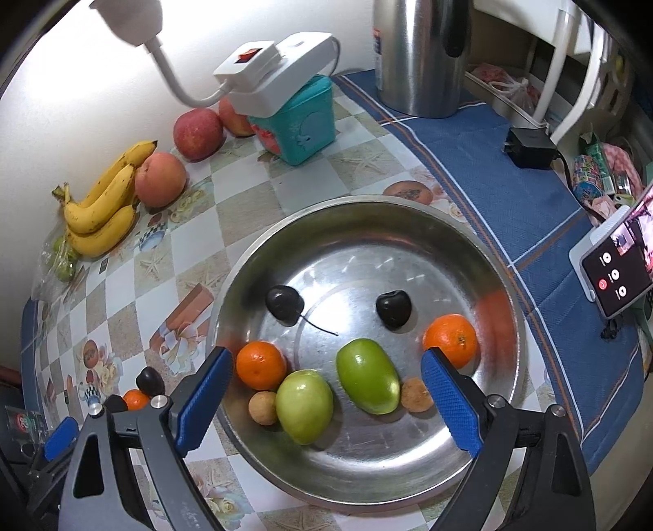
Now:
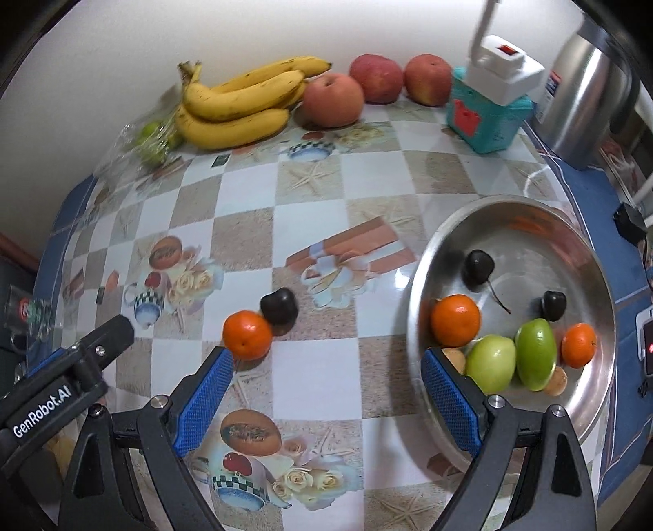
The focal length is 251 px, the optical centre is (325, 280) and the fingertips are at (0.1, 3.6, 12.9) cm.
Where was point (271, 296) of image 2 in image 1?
[139, 377]
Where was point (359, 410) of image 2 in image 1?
[222, 449]
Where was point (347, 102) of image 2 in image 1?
[162, 181]
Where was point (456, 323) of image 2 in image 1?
[248, 372]
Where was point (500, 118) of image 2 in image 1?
[289, 123]
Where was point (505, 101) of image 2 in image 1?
[272, 109]
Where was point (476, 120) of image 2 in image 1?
[272, 137]
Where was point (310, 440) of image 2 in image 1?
[203, 475]
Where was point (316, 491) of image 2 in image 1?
[225, 515]
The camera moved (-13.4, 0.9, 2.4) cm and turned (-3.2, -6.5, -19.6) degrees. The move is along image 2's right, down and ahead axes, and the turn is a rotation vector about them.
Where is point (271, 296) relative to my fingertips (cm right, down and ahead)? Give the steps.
Match in image 1: (139, 377)
Lens distortion: too large to triangulate
Depth ≈ 17.3 cm
Right of the camera = (x − centre x) × depth / focal length = (271 − 325) × 17.3 / 251 = -3.7 cm
Down from the camera = (y − centre y) × depth / focal length = (296 − 280) × 17.3 / 251 = 1.1 cm
From the fingertips = (right, down, depth) − fingertips = (-3.7, 1.1, 17.3) − (0.1, 3.6, 12.9) = (-3.8, -2.5, 4.4) cm
If I closed now, would that point be between the fingertips? no
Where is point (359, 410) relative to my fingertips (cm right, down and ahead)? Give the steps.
Match in image 1: (222, 449)
Lens distortion: too large to triangulate
Depth ≈ 15.9 cm
Right of the camera ≈ 2.4 cm
Down from the camera ≈ 9.2 cm
From the fingertips = (right, down, depth) − fingertips = (2.4, 9.2, 15.9) − (0.1, 3.6, 12.9) = (2.3, 5.6, 3.0) cm
If I closed now, would that point be between the fingertips? no
